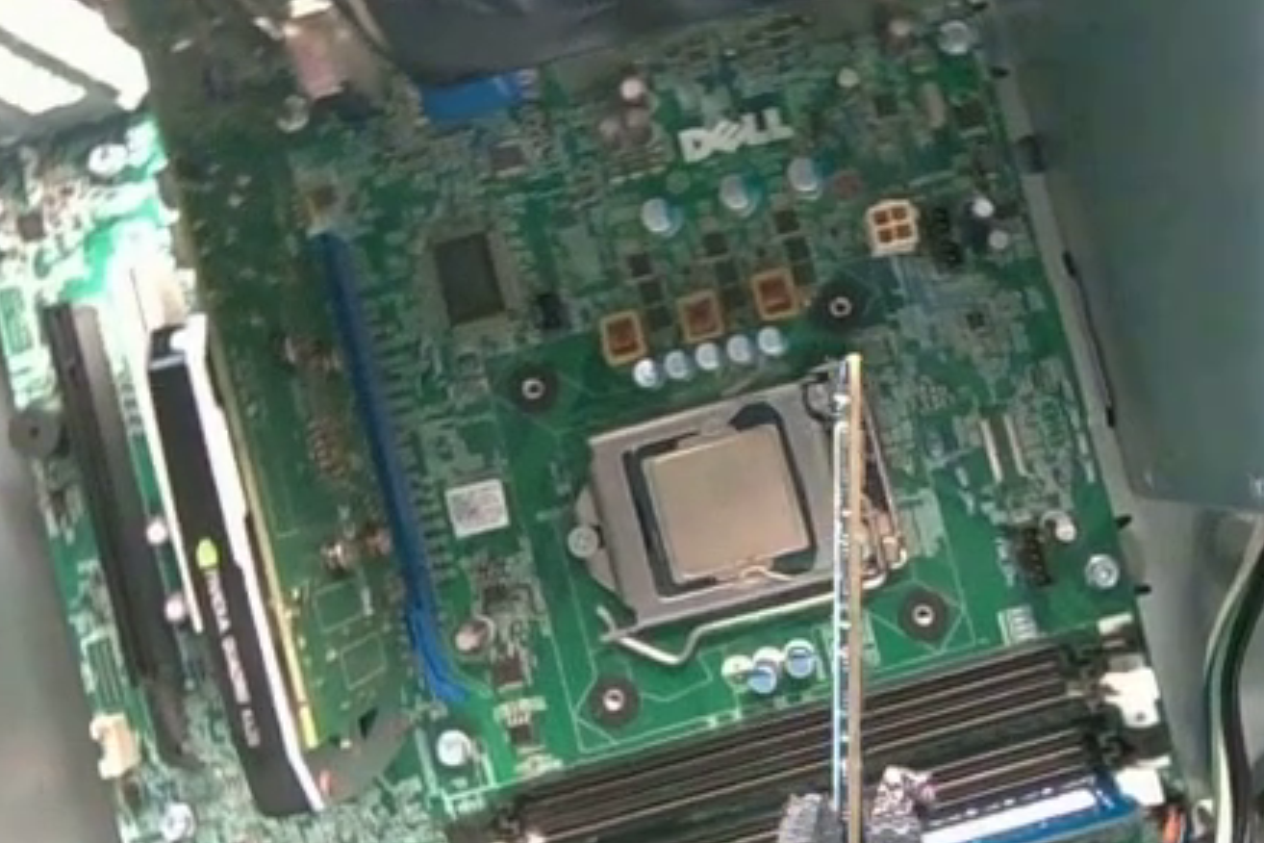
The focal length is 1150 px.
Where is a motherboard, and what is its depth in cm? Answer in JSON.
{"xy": [425, 425], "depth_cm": 27.1}
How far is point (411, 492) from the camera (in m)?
0.271
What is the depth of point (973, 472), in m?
0.272
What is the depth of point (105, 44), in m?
0.240
